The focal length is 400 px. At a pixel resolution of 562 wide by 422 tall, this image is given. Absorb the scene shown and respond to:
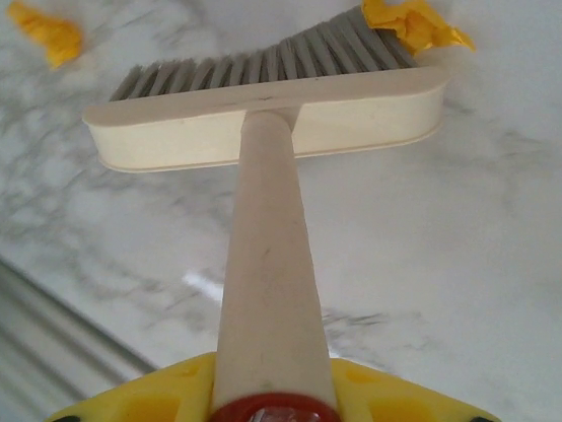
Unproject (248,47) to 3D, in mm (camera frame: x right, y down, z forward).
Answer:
(-20, -98, 240)

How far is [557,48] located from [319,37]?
0.367ft

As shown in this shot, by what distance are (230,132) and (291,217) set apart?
0.067 meters

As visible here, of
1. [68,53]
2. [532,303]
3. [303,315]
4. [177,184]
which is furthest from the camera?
[68,53]

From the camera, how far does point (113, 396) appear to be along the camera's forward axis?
2.76 inches

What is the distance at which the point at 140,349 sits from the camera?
25.6cm

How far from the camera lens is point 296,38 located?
8.85 inches

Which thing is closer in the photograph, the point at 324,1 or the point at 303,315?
the point at 303,315

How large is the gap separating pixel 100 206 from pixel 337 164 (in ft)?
0.545

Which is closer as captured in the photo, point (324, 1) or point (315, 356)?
point (315, 356)

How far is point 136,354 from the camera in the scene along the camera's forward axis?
25.7 cm

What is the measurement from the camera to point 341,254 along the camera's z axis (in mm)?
214

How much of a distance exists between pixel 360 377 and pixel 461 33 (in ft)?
0.593

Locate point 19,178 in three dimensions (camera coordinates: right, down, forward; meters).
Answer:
(-0.201, -0.025, 0.302)

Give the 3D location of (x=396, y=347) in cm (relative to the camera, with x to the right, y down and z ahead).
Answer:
(5.9, 7.0, 20.2)

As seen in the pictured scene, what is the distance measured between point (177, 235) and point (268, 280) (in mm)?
171

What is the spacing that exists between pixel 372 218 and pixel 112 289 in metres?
0.179

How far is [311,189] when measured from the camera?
22.2 centimetres

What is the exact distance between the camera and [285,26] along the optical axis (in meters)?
0.232

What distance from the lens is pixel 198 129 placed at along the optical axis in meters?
0.161

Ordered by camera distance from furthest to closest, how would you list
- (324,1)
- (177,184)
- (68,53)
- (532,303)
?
(68,53), (177,184), (324,1), (532,303)

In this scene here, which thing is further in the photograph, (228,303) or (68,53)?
(68,53)

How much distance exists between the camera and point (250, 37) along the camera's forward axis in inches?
9.44
